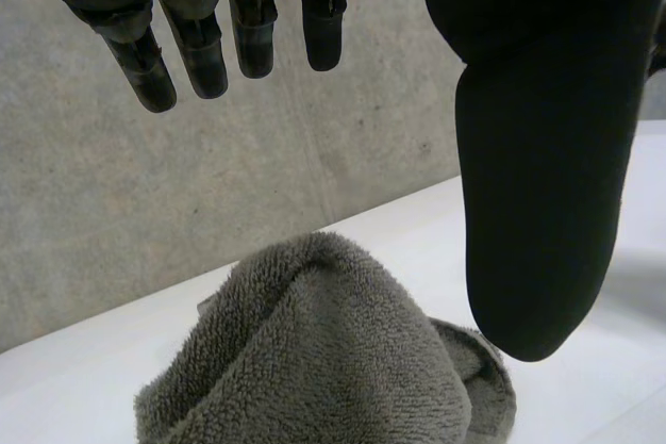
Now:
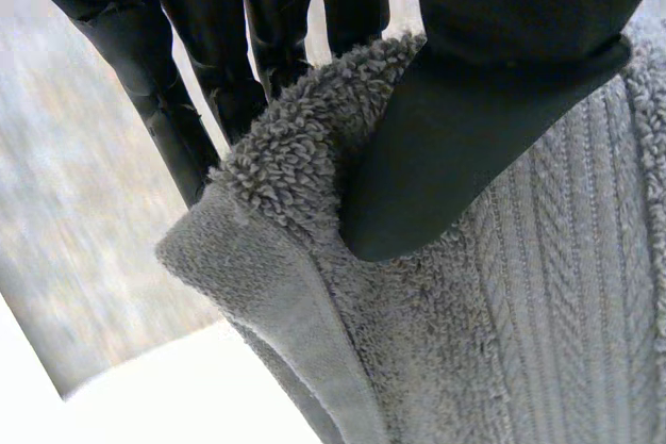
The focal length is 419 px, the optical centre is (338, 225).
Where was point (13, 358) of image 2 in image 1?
out of view
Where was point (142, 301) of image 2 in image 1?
[68, 268]
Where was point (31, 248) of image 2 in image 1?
out of view
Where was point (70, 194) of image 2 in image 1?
out of view
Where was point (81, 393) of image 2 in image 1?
out of view
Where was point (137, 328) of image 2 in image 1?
[63, 296]
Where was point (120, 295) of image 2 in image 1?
[43, 260]
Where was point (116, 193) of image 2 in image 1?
[39, 147]
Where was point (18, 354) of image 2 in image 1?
out of view
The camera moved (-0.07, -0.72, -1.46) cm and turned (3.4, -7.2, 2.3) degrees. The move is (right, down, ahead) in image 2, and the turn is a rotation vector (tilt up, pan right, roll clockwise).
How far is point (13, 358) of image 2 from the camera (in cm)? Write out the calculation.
Same point in image 1: out of view, so can't triangulate
Depth ≈ 56.6 cm
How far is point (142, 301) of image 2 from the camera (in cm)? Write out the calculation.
Same point in image 1: (68, 268)
Lens distortion: small
Corrected for the turn = (68, 268) rotated by (-3.4, 7.2, -2.3) degrees = (138, 299)
Shift in x = 138 − 142 = -4 px, too small to triangulate
Depth ≈ 65.4 cm
